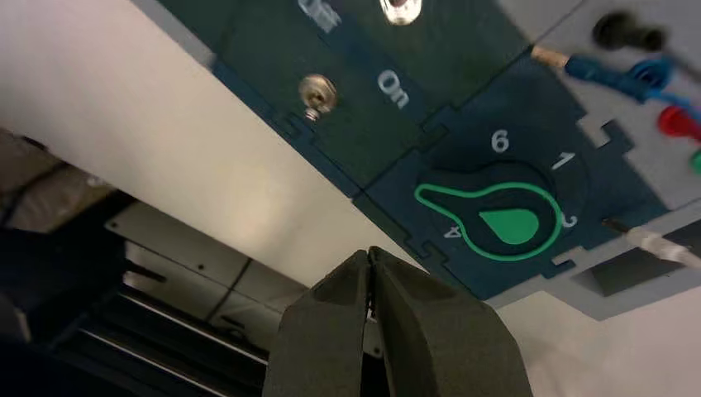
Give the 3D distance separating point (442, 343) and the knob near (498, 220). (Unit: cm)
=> It comes to 9.7 centimetres.
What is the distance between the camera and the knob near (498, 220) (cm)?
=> 15.5 centimetres from the camera.
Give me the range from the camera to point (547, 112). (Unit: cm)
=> Somewhere near 14.8 centimetres.
